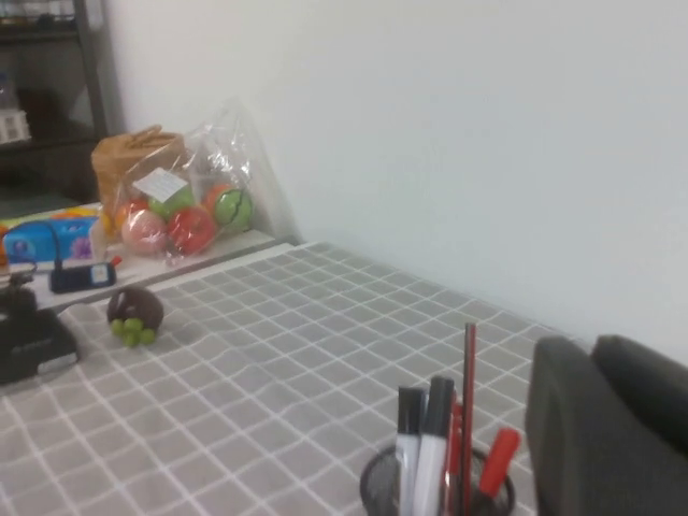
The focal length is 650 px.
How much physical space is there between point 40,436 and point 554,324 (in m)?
0.600

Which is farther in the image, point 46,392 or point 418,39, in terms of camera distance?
point 418,39

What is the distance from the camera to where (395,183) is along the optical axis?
3.237ft

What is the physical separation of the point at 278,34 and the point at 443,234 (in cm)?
47.0

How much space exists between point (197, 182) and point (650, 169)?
2.708ft

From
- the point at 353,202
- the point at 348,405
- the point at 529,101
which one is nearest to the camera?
the point at 348,405

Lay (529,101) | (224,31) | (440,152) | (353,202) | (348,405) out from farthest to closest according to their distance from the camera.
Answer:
(224,31) → (353,202) → (440,152) → (529,101) → (348,405)

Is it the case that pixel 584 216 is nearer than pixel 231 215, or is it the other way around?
pixel 584 216

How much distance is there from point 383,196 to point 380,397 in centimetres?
41.2

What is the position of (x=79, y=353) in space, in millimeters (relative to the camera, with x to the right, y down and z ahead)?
(-300, 103, 765)

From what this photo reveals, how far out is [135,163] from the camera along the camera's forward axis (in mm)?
1199

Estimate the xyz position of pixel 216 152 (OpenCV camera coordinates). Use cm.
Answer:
(-23.7, -22.7, 129.8)

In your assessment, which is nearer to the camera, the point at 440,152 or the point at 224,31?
the point at 440,152

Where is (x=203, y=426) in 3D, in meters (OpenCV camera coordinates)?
(-0.129, 0.158, 0.639)

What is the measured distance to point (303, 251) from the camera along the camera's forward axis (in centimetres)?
113.7

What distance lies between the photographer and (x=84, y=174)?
6.707 feet

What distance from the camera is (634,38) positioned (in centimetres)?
66.0

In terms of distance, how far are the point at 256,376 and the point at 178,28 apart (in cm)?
94.3

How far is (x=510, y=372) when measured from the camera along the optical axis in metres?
0.721

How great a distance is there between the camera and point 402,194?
978 millimetres

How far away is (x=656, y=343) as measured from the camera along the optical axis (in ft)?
2.377

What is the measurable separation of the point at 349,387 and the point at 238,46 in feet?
2.559

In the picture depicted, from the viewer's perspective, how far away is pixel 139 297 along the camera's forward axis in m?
0.800
